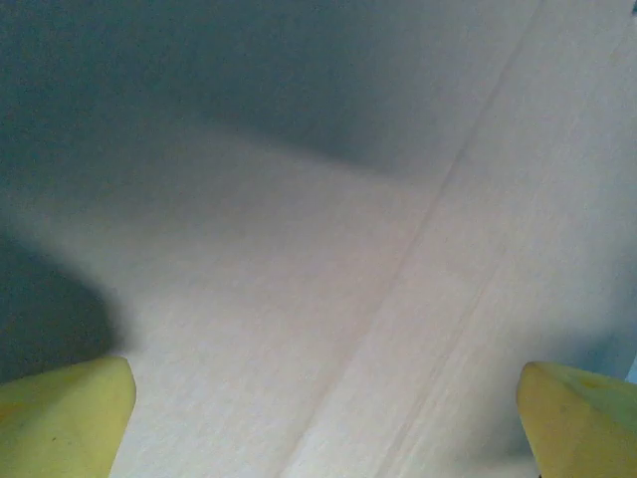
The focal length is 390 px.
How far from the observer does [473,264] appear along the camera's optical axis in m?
0.171

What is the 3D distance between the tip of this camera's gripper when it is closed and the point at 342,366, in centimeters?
5.6

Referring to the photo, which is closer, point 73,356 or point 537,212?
point 73,356

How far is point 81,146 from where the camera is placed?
0.090 metres

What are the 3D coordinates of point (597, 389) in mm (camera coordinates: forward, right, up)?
(73, 53, -29)

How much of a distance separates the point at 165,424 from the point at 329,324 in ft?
0.200

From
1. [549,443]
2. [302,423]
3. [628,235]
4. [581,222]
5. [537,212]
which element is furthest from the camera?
[628,235]

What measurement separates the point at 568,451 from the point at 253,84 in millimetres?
112

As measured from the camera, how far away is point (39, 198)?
3.47 inches

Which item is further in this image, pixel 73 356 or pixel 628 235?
pixel 628 235

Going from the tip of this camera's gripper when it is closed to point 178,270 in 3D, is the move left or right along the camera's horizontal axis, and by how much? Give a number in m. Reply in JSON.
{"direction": "left", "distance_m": 0.040}

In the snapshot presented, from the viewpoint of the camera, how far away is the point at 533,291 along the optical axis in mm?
201

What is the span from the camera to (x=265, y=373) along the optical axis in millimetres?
130

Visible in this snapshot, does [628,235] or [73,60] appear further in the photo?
[628,235]

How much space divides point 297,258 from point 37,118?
76 mm

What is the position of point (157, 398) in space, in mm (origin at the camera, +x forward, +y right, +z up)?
(113, -47, -47)

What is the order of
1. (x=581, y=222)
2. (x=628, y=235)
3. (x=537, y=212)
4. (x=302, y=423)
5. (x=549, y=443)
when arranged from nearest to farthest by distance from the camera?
1. (x=549, y=443)
2. (x=302, y=423)
3. (x=537, y=212)
4. (x=581, y=222)
5. (x=628, y=235)

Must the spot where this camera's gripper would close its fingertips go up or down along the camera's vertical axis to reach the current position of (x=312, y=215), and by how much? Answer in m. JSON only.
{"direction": "up", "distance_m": 0.042}

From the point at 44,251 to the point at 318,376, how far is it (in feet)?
0.312

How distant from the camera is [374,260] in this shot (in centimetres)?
14.2

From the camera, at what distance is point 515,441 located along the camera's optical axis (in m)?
0.231

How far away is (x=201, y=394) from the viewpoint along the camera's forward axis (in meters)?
0.120

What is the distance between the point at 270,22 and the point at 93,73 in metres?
0.047

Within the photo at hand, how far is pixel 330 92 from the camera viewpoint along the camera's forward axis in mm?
118

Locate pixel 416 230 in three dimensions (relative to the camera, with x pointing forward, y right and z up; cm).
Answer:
(14.9, 3.8, 0.3)

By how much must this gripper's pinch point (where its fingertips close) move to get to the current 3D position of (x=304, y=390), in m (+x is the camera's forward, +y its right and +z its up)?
(0.047, -0.006, -0.021)

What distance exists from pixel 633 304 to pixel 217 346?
11.64 inches
